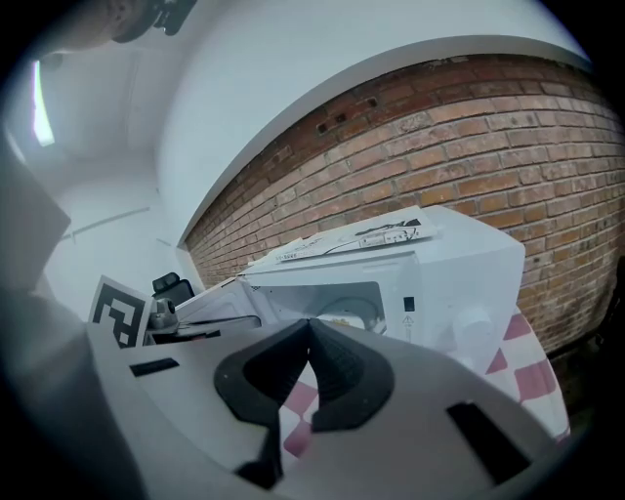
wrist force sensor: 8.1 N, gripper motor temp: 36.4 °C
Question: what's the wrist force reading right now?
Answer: The wrist force sensor reads 8.1 N.

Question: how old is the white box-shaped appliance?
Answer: Can't tell its age from the photo.

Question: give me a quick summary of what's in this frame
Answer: Fisheye view past a gripper with black fingertips toward a white, open-fronted box-like appliance on a pink and white checked cloth, with a brick wall behind.

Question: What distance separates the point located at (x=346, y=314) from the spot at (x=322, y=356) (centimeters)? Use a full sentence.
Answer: A straight line from the point located at (x=346, y=314) to the spot at (x=322, y=356) would be 29.7 centimetres long.

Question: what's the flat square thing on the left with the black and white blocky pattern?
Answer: a fiducial marker tag

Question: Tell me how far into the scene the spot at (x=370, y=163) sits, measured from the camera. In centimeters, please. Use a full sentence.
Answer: In this image, the depth of the spot at (x=370, y=163) is roughly 42.3 centimetres.

